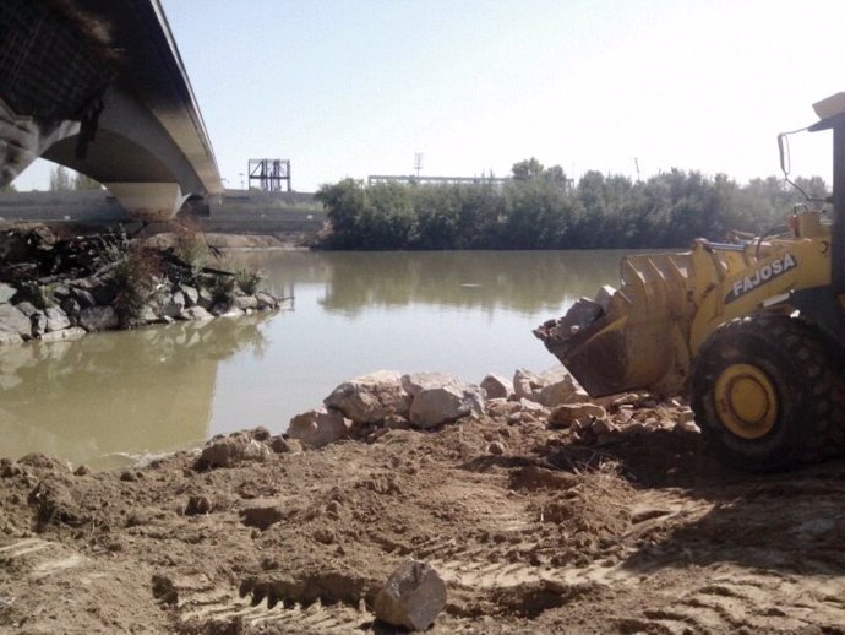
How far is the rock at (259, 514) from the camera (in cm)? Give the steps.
Opposite edges: (239, 514), (285, 514)
Physical span: about 29.5 cm
Span in the image = 285 - 239 = 46 px
Focal length: about 870 px
Depth = focal length * physical span / span in the image = 870 * 29.5 / 46 = 557.9 cm
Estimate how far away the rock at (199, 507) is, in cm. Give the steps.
Opposite edges: (185, 507), (211, 507)
Physical span: about 17.7 cm
Span in the image = 211 - 185 = 26 px
Depth = focal length * physical span / span in the image = 870 * 17.7 / 26 = 592.3 cm
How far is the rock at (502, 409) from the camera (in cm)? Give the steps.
Opposite edges: (487, 408), (520, 407)
Physical span: about 33.2 cm
Span in the image = sqrt((520 - 487)^2 + (408 - 407)^2) = 33 px
Depth = focal length * physical span / span in the image = 870 * 33.2 / 33 = 875.3 cm
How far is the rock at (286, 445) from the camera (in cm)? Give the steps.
Opposite edges: (269, 445), (301, 445)
Physical span: about 28.5 cm
Span in the image = 301 - 269 = 32 px
Depth = focal length * physical span / span in the image = 870 * 28.5 / 32 = 774.8 cm
